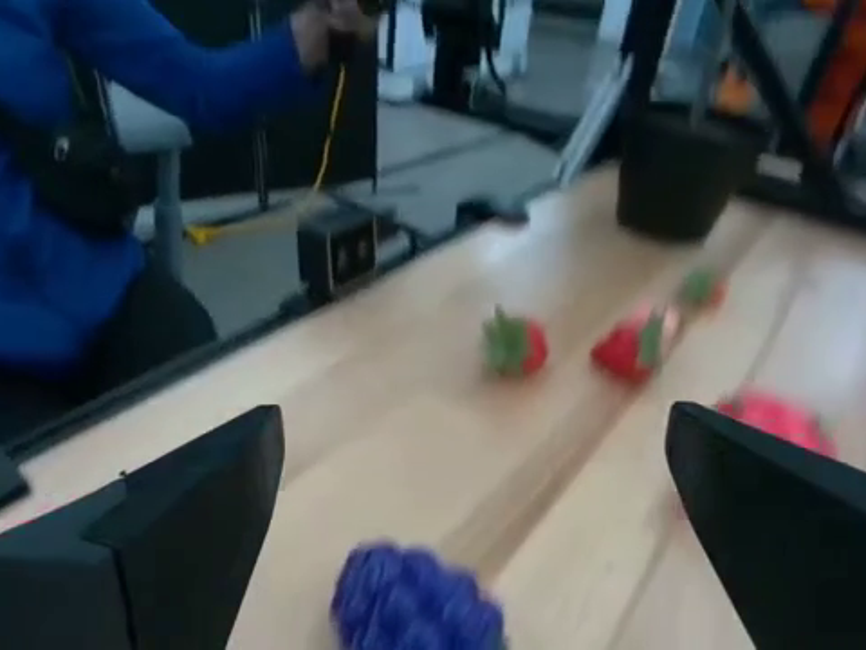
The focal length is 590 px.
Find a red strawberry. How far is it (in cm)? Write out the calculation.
Pixel: (513, 334)
Edges: (486, 341), (545, 341)
Span in pixels = 545 − 486 = 59 px
True span ≈ 3.2 cm
Distance from the camera = focal length × true span / span in pixels = 590 × 3.2 / 59 = 32.0 cm
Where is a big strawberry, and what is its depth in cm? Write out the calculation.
Pixel: (628, 352)
Edges: (610, 372), (674, 308)
Span in pixels = √((674 − 610)² + (372 − 308)²) = 91 px
True span ≈ 5.4 cm
Distance from the camera = focal length × true span / span in pixels = 590 × 5.4 / 91 = 35.0 cm
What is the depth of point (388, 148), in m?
3.04
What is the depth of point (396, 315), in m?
0.37
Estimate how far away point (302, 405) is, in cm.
29.2
